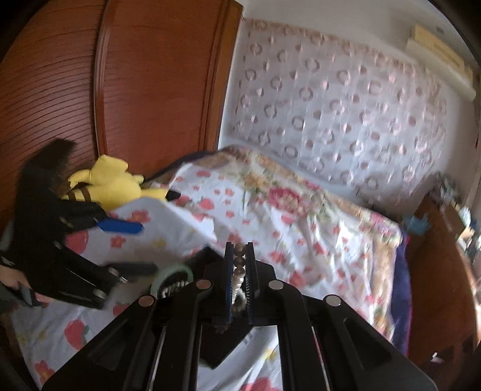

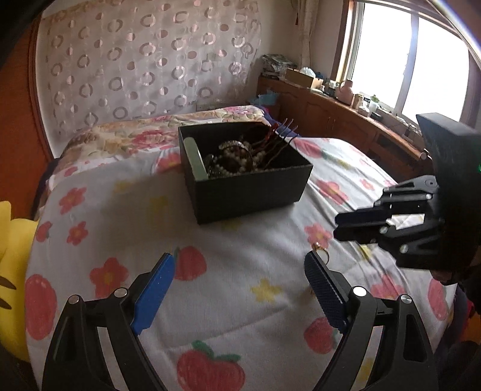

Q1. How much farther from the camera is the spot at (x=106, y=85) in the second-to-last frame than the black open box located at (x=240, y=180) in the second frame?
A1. 0.32 m.

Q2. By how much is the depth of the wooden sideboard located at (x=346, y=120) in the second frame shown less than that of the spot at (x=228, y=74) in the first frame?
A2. 0.57 m.

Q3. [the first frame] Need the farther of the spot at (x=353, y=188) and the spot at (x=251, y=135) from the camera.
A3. The spot at (x=251, y=135).

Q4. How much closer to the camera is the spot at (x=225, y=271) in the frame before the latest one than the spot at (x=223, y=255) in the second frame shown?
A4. 0.08 m.

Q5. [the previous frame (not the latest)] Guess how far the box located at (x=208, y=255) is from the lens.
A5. 0.26 m.

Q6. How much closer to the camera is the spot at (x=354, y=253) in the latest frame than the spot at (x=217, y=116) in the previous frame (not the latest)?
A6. 1.79 m.

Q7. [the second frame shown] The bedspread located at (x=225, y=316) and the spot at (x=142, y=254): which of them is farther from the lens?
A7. The spot at (x=142, y=254).

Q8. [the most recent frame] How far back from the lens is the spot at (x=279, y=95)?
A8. 1.67 m.

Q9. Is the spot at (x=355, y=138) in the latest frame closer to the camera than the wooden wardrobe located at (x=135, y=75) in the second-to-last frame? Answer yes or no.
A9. No.

